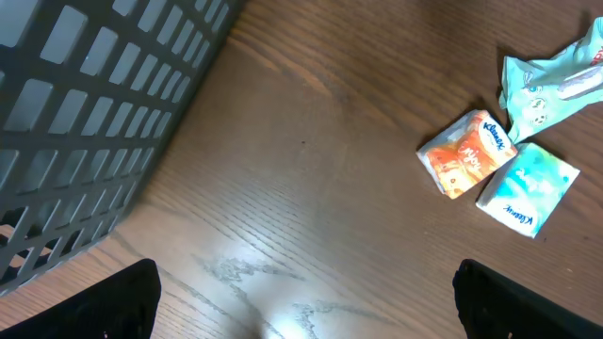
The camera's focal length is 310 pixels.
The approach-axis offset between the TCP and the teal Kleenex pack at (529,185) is 16.8 cm.
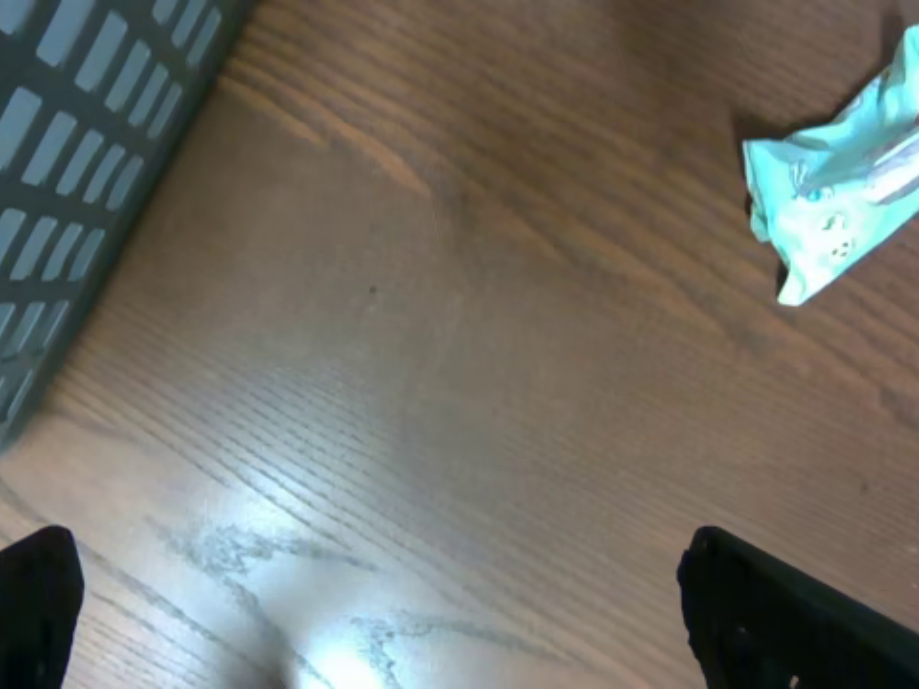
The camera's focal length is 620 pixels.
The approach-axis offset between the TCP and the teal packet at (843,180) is 19.9 cm.
